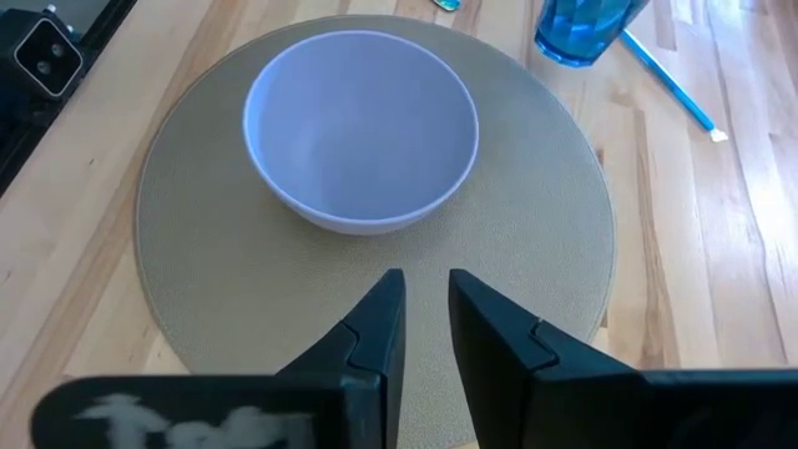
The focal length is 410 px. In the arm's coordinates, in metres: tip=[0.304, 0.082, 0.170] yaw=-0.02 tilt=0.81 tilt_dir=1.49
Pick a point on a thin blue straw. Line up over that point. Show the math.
Thin blue straw: at (666, 81)
Going straight down, the gripper lands at: (394, 363)
Error right in the picture: about 0.277 m
Error up in the picture: about 0.276 m
Picture right, in the arm's axes = (cos(yaw), sin(yaw)) = (cos(-0.02), sin(-0.02)) = (1.000, -0.020)
Picture up, in the arm's axes = (-sin(yaw), cos(yaw)) = (0.020, 1.000)
Move = error right * picture right + error up * picture up = 0.277 * (1.000, -0.020) + 0.276 * (0.020, 1.000) = (0.283, 0.270) m
Goal = tip + move = (0.304, 0.082) + (0.283, 0.270) = (0.587, 0.352) m
Distance to move = sqrt(0.283^2 + 0.270^2) = 0.391 m
Already lined up (within 0.02 m)? 0.391 >= 0.02, so no
